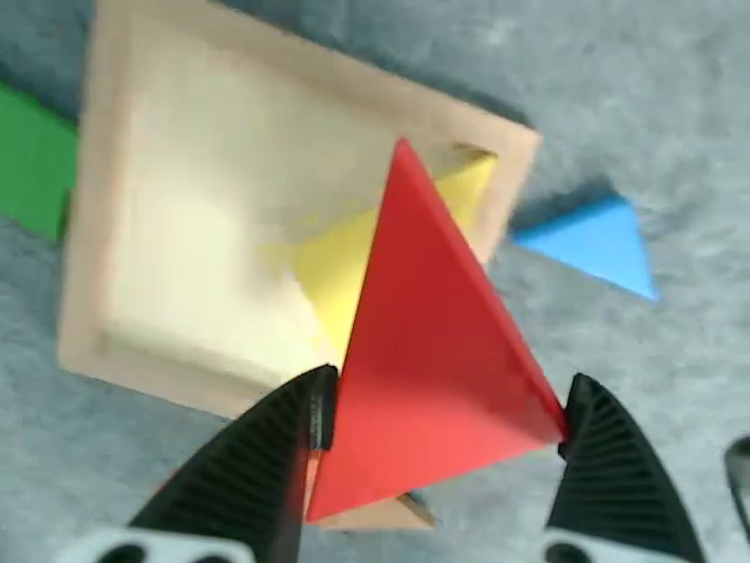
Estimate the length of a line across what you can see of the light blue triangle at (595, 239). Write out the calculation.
Actual span: about 2.3 cm
Edges: (583, 270), (613, 197)
Span in pixels = sqrt((613 - 583)^2 + (270 - 197)^2) = 79 px
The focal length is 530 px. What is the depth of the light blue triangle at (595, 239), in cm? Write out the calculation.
Depth = focal length * actual span / span in pixels = 530 * 2.3 / 79 = 15.4 cm
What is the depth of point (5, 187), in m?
0.155
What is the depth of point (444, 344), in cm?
10.2
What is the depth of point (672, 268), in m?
0.166
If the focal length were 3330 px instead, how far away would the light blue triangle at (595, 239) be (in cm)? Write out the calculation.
Depth = focal length * actual span / span in pixels = 3330 * 2.3 / 79 = 96.9 cm
